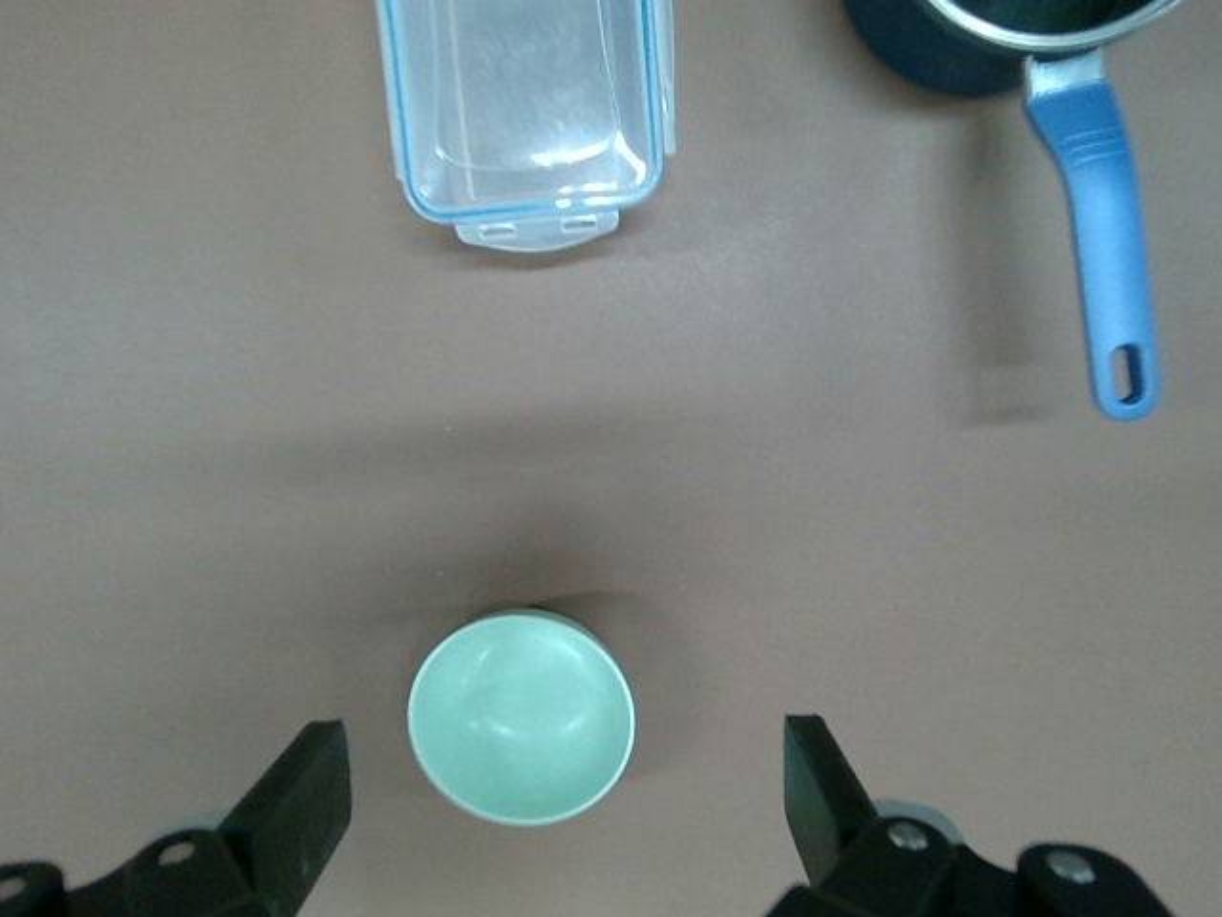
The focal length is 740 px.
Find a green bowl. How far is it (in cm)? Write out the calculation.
Location: (520, 717)
Endpoints: (422, 769), (622, 669)
Apparent size = √((622 − 422)² + (769 − 669)²) = 224 px
True size ≈ 13.4 cm
Depth = focal length × true size / apparent size = 740 × 13.4 / 224 = 44.3 cm
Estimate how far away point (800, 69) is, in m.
0.409
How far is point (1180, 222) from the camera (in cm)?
41.6
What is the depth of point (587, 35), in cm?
36.3
